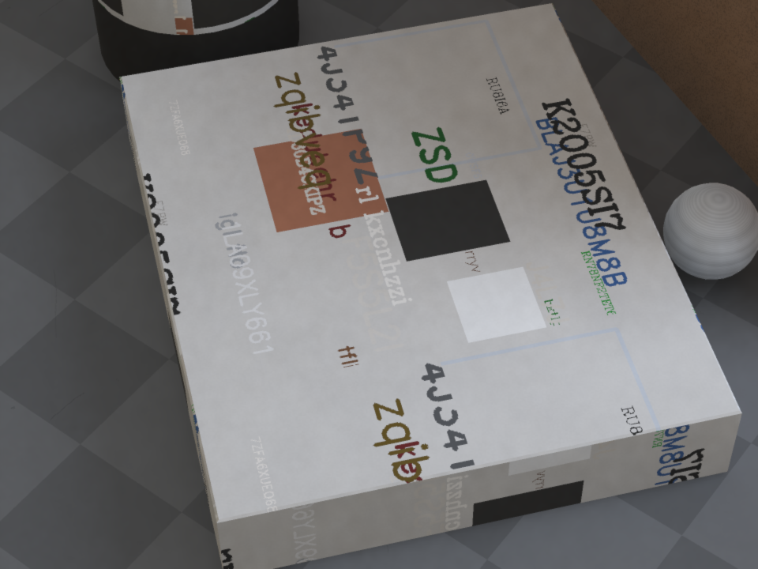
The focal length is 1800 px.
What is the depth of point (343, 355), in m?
0.631
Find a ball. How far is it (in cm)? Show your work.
Pixel: (711, 231)
Endpoints: (710, 182), (710, 279)
Size in pixels = 279 - 182 = 97 px
True size ≈ 3.7 cm
Depth = focal length * true size / size in pixels = 1800 * 3.7 / 97 = 68.7 cm
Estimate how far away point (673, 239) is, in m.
0.683
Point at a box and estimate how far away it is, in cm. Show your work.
Pixel: (414, 289)
Endpoints: (170, 328), (654, 225)
Size in pixels = sqrt((654 - 170)^2 + (328 - 225)^2) = 495 px
True size ≈ 18.3 cm
Depth = focal length * true size / size in pixels = 1800 * 18.3 / 495 = 66.5 cm
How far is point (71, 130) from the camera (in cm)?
75.5
